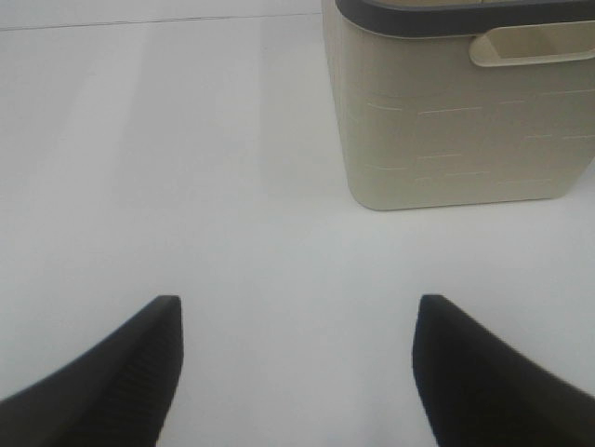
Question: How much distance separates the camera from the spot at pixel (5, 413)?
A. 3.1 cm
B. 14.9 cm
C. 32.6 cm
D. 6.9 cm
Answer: D

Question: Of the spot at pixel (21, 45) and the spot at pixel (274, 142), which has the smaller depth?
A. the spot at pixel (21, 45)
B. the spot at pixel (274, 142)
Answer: B

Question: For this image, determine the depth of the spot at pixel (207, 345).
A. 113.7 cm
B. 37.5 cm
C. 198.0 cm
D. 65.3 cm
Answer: B

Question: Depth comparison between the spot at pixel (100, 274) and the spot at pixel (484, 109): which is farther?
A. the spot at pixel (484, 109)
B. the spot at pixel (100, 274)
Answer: B

